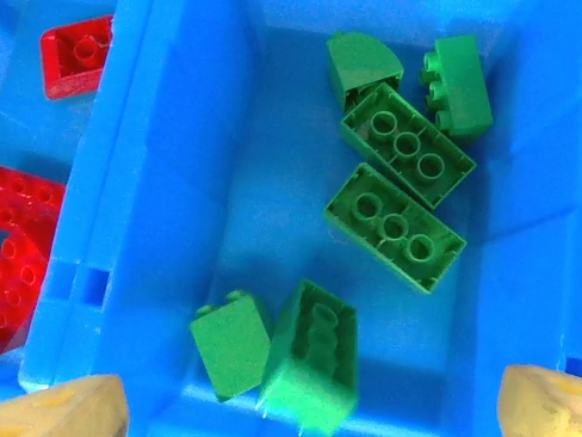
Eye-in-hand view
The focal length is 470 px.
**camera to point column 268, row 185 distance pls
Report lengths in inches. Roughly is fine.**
10 inches

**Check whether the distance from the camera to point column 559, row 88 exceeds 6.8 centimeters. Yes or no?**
yes

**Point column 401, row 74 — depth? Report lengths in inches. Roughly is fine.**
9 inches

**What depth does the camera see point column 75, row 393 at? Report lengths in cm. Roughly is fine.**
8 centimeters

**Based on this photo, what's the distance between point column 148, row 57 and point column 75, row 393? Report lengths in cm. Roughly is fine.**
11 centimeters

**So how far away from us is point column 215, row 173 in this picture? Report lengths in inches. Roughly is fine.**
9 inches

